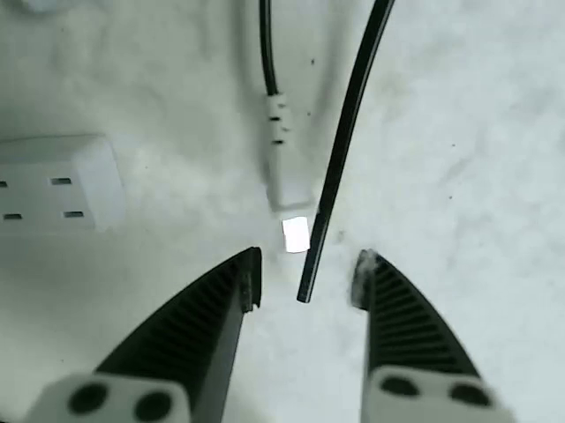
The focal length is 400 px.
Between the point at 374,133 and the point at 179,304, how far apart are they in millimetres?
86

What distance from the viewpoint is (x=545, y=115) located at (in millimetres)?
134

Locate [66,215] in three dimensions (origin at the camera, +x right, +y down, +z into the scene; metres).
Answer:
(-0.072, 0.003, 0.137)

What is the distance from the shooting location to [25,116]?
142 mm

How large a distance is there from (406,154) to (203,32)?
3.14 inches

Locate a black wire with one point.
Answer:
(345, 132)

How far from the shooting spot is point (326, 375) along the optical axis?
0.654 ft

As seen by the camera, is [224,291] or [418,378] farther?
[224,291]

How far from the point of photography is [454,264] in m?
0.164

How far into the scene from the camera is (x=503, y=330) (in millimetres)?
179

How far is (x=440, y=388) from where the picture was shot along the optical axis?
74 mm

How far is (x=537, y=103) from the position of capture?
0.132 meters

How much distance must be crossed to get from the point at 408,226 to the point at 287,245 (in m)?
0.048

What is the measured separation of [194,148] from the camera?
145 millimetres

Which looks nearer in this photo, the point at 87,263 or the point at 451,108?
the point at 451,108

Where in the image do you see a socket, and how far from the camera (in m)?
(54, 183), 0.131 m

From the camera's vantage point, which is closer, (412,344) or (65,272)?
(412,344)

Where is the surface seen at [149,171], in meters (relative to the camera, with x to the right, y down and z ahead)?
(-0.048, -0.013, 0.150)

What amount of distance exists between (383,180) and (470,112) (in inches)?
1.42
